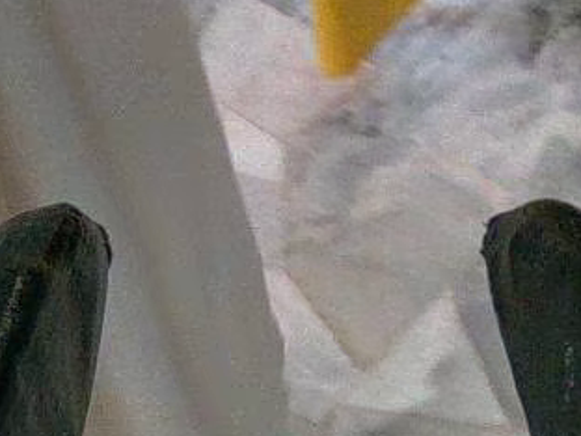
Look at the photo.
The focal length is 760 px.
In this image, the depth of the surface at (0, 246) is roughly 8.5cm.
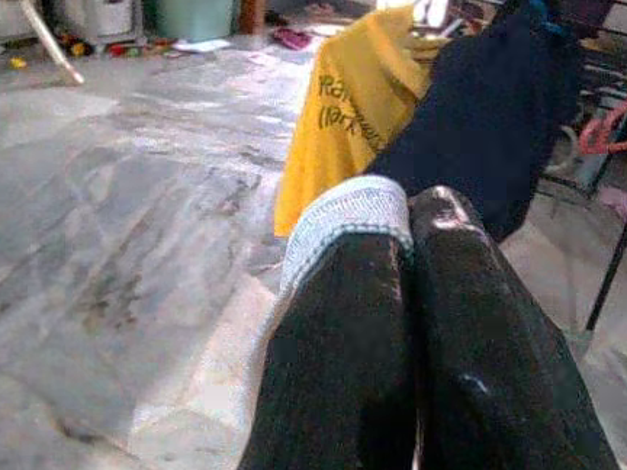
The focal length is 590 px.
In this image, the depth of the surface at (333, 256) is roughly 7.3cm.
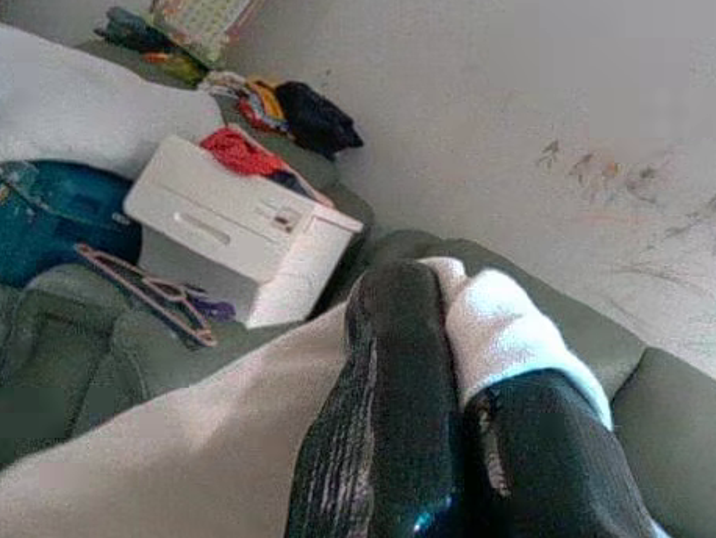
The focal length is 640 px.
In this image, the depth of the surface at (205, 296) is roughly 128.5cm.
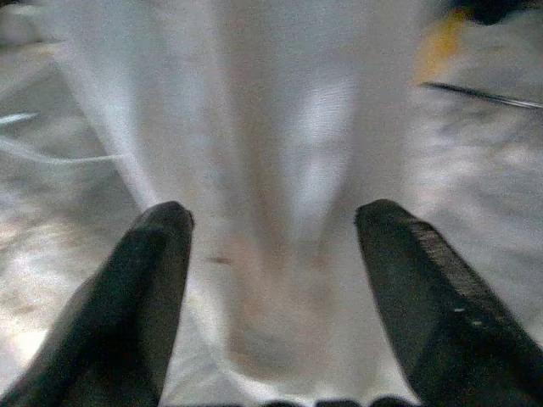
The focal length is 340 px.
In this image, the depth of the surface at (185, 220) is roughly 9.3cm.
